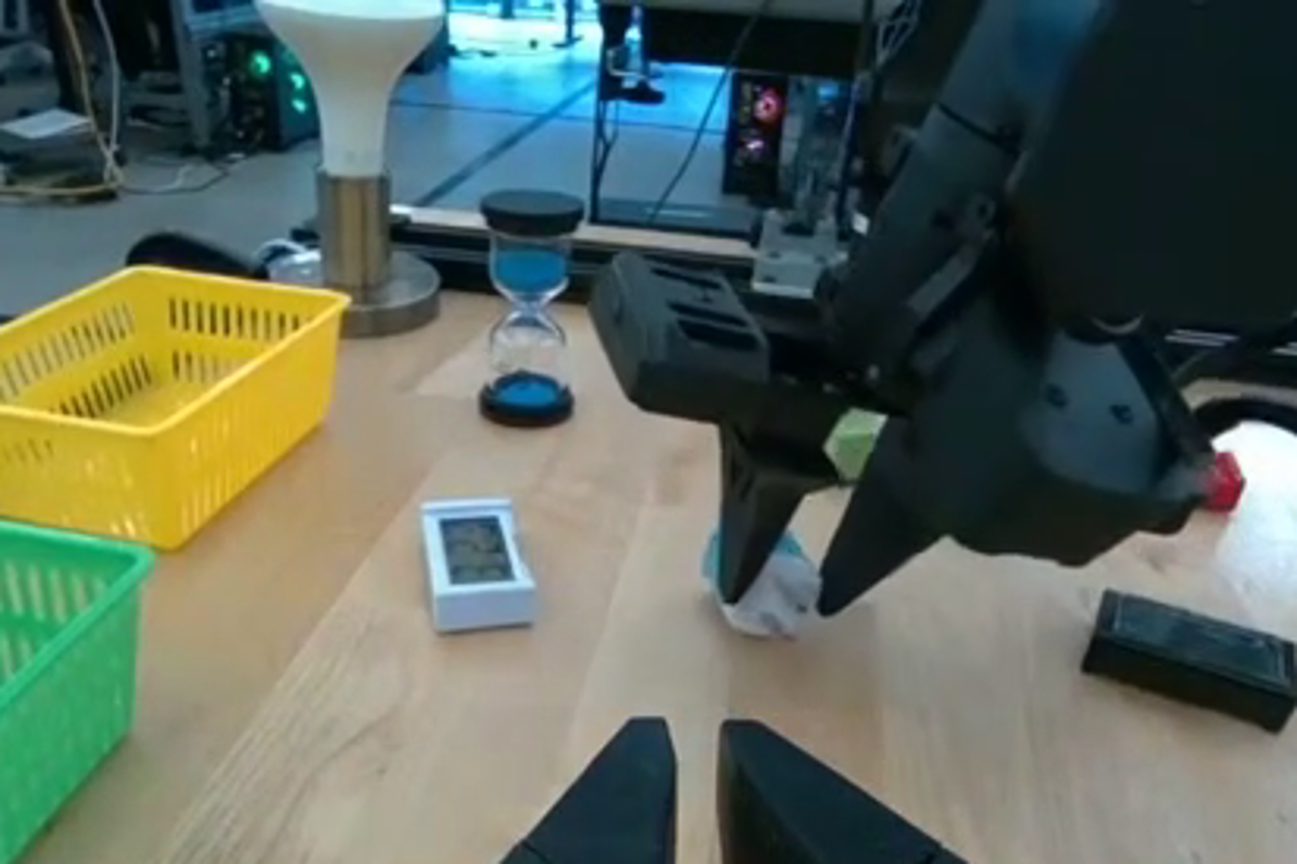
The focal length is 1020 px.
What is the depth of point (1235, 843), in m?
0.282
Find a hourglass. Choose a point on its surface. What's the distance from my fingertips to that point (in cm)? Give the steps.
Where the fingertips would meet: at (689, 754), depth ≈ 11.0 cm
Hourglass: at (535, 218), depth ≈ 43.6 cm
Forward = object depth - fingertip depth = 43.6 - 11.0 = 32.6 cm
Right of the fingertips ≈ -3.6 cm
Down from the fingertips ≈ -17.3 cm
Distance = sqrt(forward^2 + right^2 + down^2) = sqrt(32.6^2 + (-3.6)^2 + (-17.3)^2) = 37.1 cm
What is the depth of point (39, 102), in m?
3.632
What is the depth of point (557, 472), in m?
0.443
